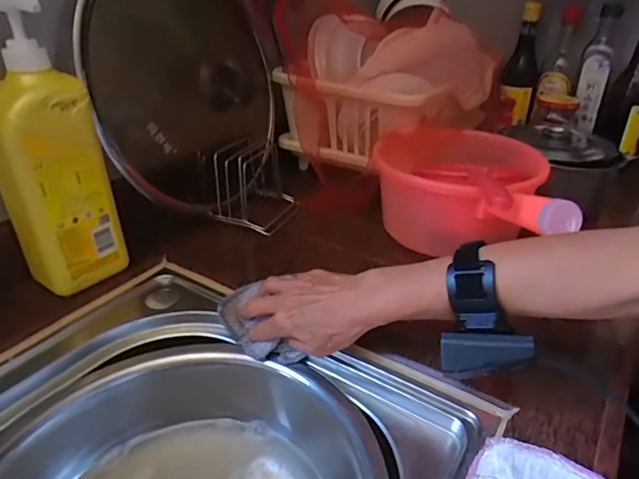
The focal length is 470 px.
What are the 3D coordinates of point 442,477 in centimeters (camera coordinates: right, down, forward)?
(9.7, 18.6, 36.8)

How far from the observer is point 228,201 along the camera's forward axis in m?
0.648

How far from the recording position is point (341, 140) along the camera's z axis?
2.458 feet

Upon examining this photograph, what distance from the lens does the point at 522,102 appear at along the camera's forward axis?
0.887 m

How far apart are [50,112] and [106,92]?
0.964 feet

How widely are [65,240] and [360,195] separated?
1.319 feet

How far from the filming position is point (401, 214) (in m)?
0.566

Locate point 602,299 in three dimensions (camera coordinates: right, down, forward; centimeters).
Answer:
(18.7, 4.0, 30.3)

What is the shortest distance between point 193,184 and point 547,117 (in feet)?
2.031

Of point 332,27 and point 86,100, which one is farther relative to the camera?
point 332,27

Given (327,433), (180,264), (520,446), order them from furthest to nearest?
(180,264), (327,433), (520,446)

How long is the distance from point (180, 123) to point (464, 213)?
18.08 inches

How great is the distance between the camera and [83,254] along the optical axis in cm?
51.2

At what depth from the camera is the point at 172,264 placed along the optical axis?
0.584 metres

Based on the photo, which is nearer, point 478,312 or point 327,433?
point 478,312

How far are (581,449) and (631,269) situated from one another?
0.148 m

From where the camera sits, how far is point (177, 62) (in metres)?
0.686

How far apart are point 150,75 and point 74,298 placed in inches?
13.48

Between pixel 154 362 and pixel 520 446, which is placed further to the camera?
pixel 154 362

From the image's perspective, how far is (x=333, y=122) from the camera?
2.425 ft

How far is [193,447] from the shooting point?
1.561 feet

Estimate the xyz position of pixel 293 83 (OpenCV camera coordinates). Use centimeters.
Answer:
(-3.9, -23.9, 72.9)

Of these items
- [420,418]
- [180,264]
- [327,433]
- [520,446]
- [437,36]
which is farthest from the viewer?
[437,36]
